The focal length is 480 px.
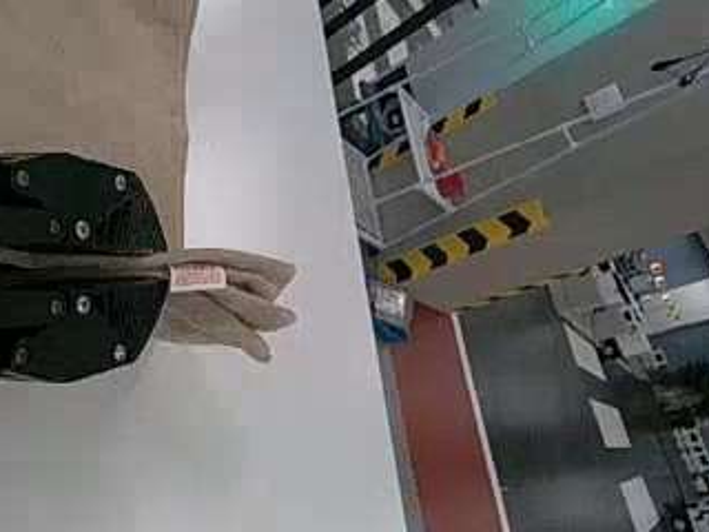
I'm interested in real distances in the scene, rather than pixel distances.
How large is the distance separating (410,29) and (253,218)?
1.939 m

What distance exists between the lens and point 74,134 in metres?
0.271

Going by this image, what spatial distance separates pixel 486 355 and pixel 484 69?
1.952 metres

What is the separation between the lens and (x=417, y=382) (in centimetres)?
249.0

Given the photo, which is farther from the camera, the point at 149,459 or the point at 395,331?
the point at 395,331

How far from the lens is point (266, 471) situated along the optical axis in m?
0.319

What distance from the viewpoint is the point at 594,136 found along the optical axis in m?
1.824

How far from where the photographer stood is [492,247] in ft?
7.134

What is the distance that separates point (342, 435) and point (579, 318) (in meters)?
7.414

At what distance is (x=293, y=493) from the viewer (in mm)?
332

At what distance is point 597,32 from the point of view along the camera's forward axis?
6.824 feet

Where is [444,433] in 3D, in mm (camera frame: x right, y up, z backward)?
(463, -870, -2528)

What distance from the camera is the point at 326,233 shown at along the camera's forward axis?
0.488 meters

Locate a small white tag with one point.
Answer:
(196, 278)

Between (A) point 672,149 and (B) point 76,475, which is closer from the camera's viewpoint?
(B) point 76,475

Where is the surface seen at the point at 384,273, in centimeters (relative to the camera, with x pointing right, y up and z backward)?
(14.3, -3.8, -238.6)

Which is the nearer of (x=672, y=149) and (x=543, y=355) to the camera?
(x=672, y=149)

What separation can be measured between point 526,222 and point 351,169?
2.800 ft
